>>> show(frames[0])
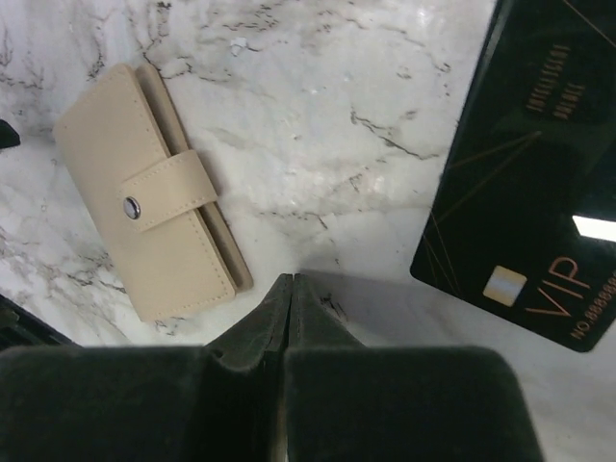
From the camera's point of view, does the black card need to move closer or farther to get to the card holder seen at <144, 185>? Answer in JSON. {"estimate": "farther"}
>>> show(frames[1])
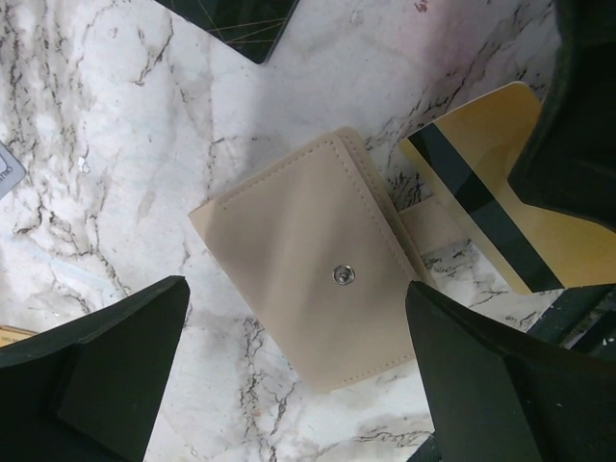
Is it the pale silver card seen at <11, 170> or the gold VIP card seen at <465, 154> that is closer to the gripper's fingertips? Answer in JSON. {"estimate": "gold VIP card"}
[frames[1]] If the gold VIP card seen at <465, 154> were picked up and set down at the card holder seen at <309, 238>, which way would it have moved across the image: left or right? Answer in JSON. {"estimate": "left"}
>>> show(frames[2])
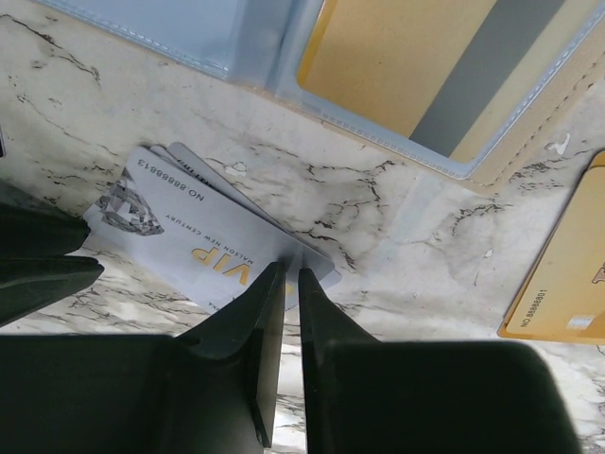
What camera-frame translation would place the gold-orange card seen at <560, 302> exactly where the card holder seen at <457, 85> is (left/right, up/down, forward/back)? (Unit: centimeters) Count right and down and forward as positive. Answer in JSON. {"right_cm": -7, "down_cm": -7, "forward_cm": -6}
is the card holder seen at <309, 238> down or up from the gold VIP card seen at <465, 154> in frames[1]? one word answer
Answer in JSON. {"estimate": "down"}
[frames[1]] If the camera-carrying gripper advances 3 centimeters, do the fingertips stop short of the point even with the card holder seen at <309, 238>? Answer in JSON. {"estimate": false}
